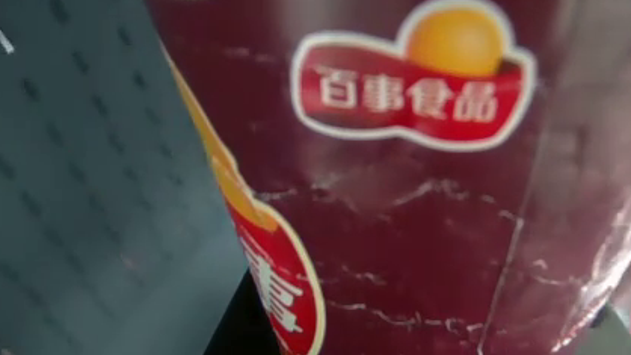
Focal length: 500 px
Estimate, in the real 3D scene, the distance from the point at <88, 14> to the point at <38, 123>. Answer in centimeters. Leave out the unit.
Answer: 5.5
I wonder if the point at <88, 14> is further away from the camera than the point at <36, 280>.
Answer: No
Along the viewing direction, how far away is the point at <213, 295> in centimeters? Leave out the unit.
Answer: 33.2
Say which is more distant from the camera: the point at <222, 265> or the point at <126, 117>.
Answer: point at <222, 265>
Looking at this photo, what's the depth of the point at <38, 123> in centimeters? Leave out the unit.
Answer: 23.9
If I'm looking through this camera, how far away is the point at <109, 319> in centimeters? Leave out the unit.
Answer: 31.9
